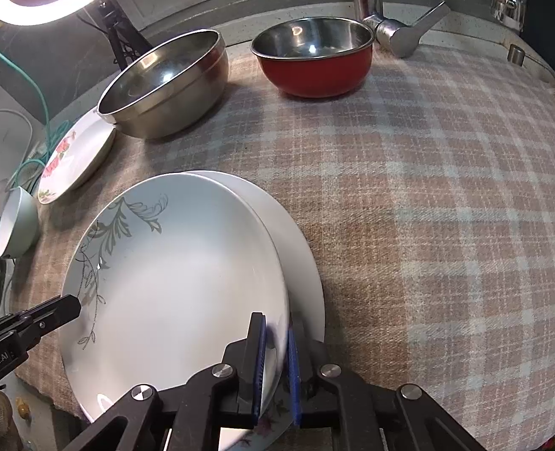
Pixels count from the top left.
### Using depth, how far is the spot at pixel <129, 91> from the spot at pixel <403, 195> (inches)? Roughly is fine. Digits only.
12

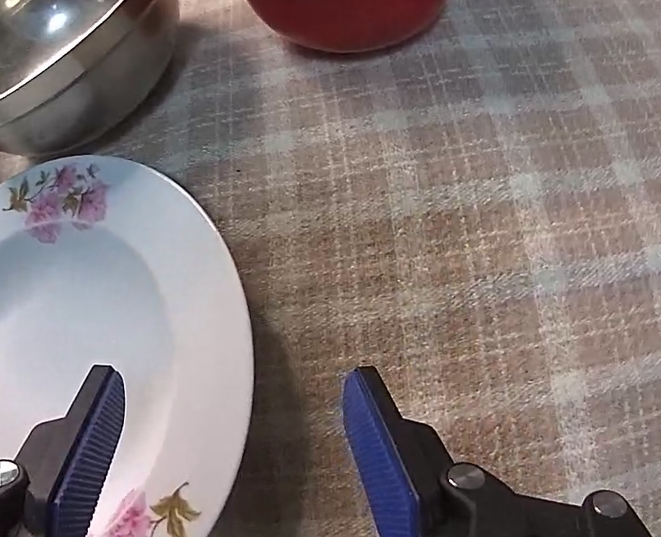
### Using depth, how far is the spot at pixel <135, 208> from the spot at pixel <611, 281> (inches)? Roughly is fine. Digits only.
7

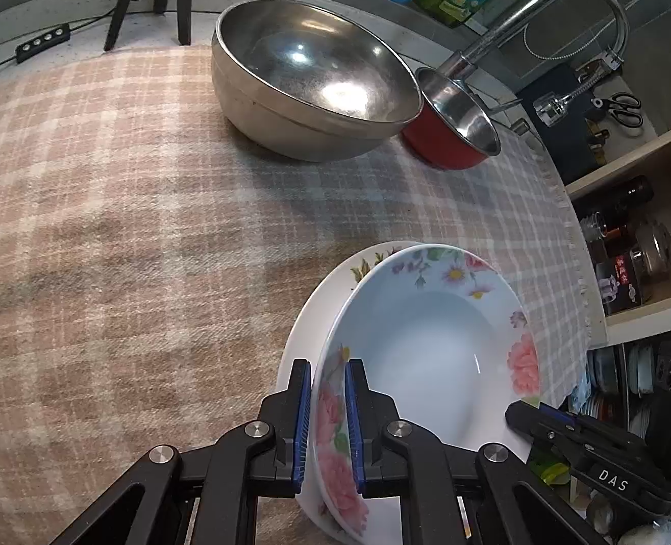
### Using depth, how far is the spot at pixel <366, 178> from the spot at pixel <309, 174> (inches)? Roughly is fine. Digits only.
2

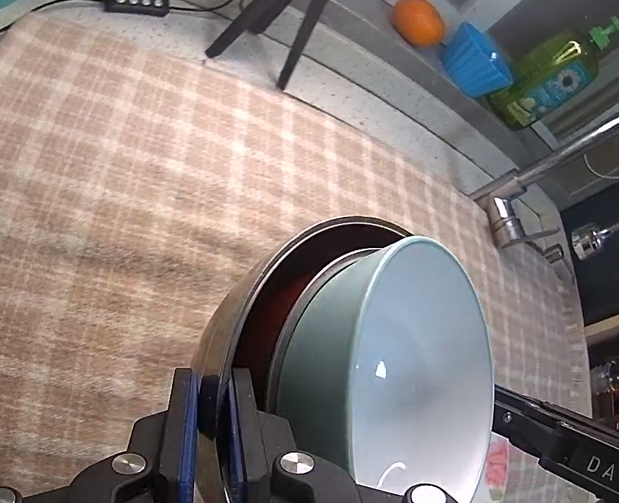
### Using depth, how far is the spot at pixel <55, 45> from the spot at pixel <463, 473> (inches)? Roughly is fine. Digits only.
15

